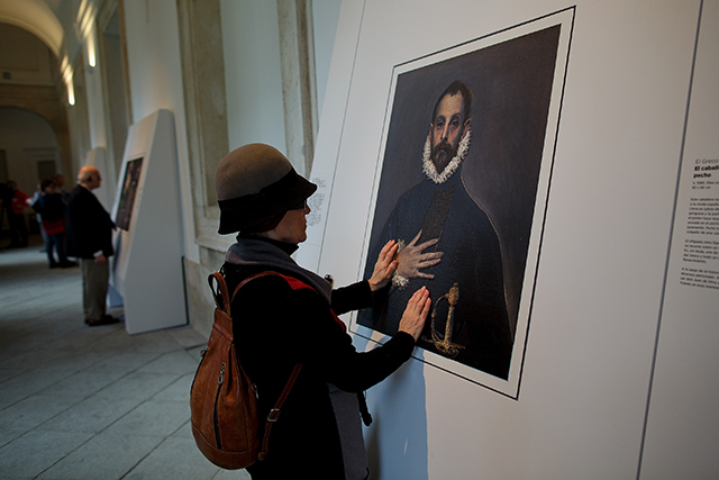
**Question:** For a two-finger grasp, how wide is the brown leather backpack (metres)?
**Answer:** 0.25

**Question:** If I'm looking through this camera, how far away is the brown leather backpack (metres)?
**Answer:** 1.29

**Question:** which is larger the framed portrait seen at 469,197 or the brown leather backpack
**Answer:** framed portrait

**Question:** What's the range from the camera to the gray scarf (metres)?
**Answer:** 1.30

